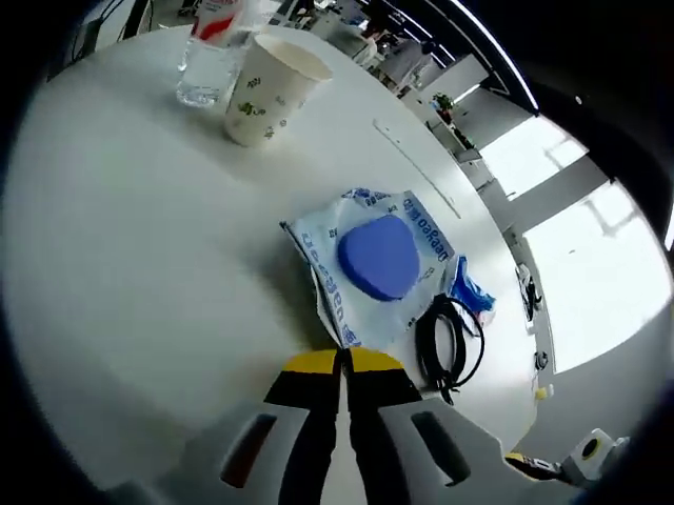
Prompt: Please report how much more distance separates the camera from point (424, 253) than from point (228, 346). Reply in plain English.
Response: Behind point (228, 346), at a greater camera distance, sits point (424, 253), by 5.4 in.

Prompt: Work out how far point (214, 134) is from the camera's viewpoint. Reply in plain English.
Response: Seen from the camera, point (214, 134) lies at a depth of 5.5 in.

Prompt: Straight-line distance, point (199, 378) to point (228, 346)? Reply in plain English.
Response: The distance from point (199, 378) to point (228, 346) is 1.0 in.

Prompt: How far is point (447, 126) from me, looking through this camera? Reply in plain English.
Response: The photo places point (447, 126) at a depth of 104.5 in.

Prompt: What distance is point (199, 378) from the camera at? Reply in plain English.
Response: The range from the camera to point (199, 378) is 3.1 in.

